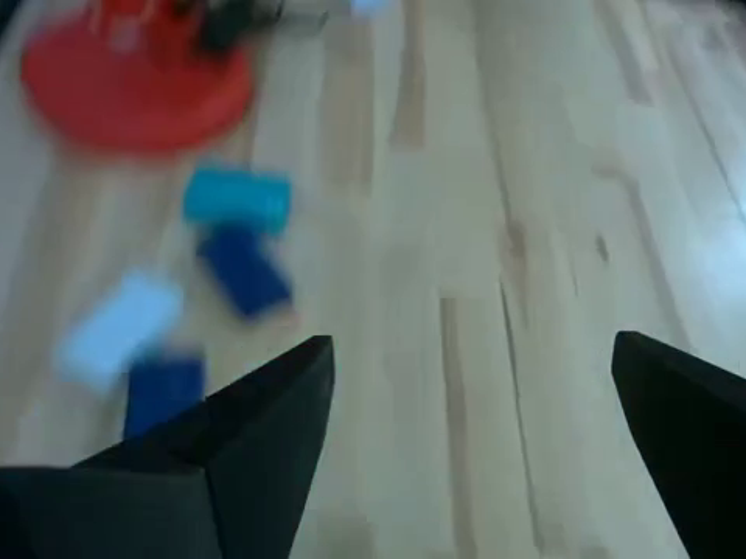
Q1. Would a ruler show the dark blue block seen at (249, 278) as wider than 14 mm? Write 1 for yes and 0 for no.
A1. 1

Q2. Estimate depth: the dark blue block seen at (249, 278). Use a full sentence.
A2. Relative to the camera, the dark blue block seen at (249, 278) sits at a depth of 301 mm.

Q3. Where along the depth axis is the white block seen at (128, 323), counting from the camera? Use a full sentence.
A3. The range from the camera to the white block seen at (128, 323) is 276 mm.

